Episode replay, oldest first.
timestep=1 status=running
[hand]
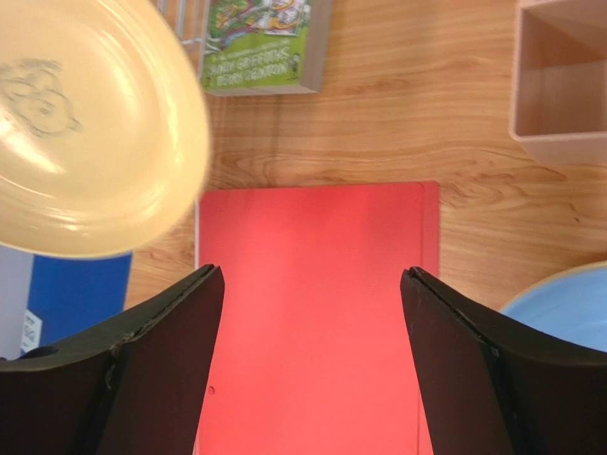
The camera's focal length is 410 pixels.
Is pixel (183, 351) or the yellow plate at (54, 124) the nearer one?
Looks like pixel (183, 351).

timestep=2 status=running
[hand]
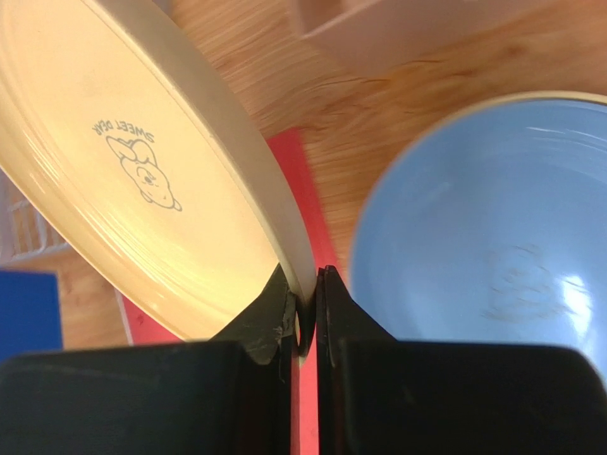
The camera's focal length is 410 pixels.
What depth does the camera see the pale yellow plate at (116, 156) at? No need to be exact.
It's roughly 163 millimetres from the lens.

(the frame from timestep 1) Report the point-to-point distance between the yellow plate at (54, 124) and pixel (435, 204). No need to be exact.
Close to 254 millimetres.

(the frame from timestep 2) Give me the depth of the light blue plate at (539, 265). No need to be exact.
It's roughly 236 millimetres from the lens.

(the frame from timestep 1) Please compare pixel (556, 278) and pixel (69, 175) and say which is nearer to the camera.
Pixel (556, 278), by the look of it.

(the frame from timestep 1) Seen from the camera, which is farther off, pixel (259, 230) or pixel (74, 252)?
pixel (259, 230)

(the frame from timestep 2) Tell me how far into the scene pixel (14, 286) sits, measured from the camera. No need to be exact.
Looks like 562 millimetres.

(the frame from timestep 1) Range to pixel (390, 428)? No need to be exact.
Estimated at 312 millimetres.

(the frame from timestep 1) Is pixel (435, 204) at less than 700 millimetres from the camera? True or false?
true

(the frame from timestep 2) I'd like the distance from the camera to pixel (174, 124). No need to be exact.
About 127 millimetres from the camera.

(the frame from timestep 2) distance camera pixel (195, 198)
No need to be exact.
It's about 151 millimetres away.

